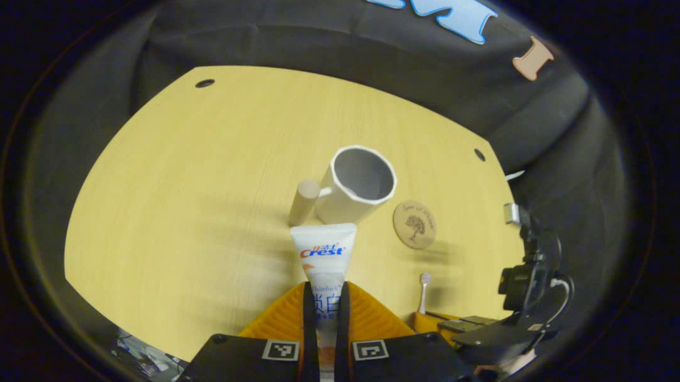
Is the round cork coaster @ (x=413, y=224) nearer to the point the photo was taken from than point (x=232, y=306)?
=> no
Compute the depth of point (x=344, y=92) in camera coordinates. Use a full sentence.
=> The estimated depth of point (x=344, y=92) from the camera is 21.7 inches.
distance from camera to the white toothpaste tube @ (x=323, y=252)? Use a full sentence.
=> The depth at the white toothpaste tube @ (x=323, y=252) is 5.1 inches.
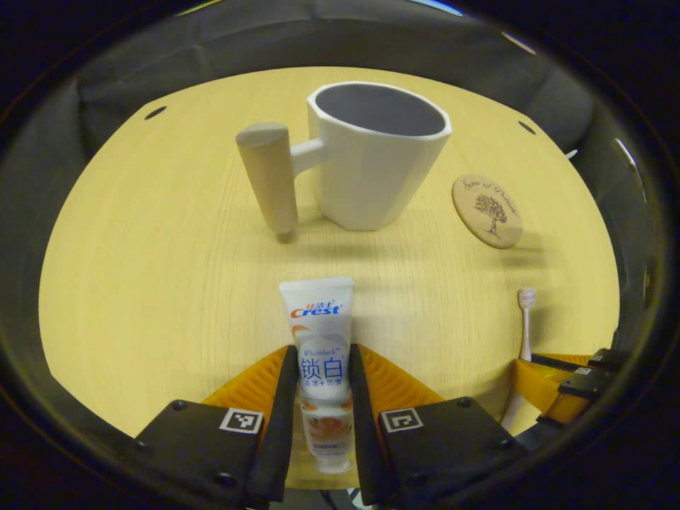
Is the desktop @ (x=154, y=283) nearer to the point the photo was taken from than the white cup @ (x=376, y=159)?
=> no
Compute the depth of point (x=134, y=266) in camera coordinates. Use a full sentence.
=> The estimated depth of point (x=134, y=266) from the camera is 6.6 inches.
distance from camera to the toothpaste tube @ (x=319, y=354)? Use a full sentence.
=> The depth at the toothpaste tube @ (x=319, y=354) is 4.6 inches.
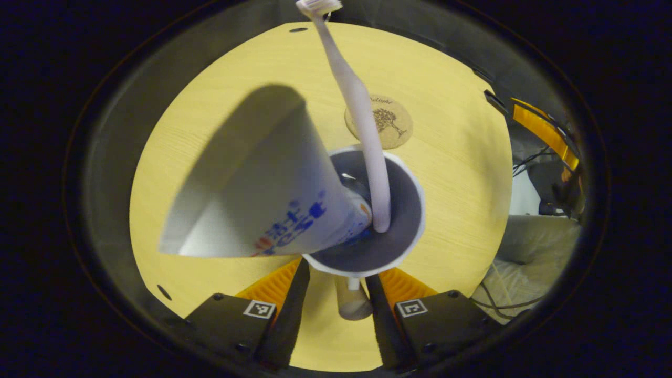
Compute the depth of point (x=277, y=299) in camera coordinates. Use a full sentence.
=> The estimated depth of point (x=277, y=299) from the camera is 2.9 inches.
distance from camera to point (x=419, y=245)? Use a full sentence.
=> The depth at point (x=419, y=245) is 6.7 inches.
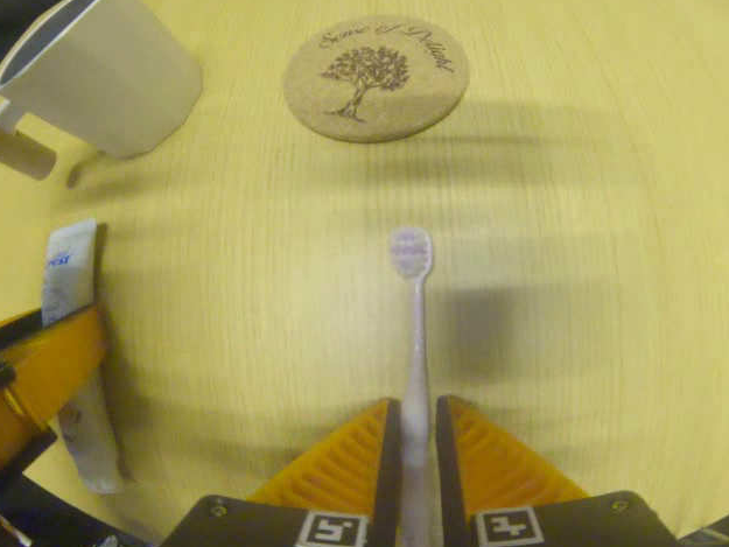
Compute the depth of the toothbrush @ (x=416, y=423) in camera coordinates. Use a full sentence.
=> The estimated depth of the toothbrush @ (x=416, y=423) from the camera is 5.3 inches.
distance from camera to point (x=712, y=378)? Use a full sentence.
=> The depth at point (x=712, y=378) is 4.6 inches.
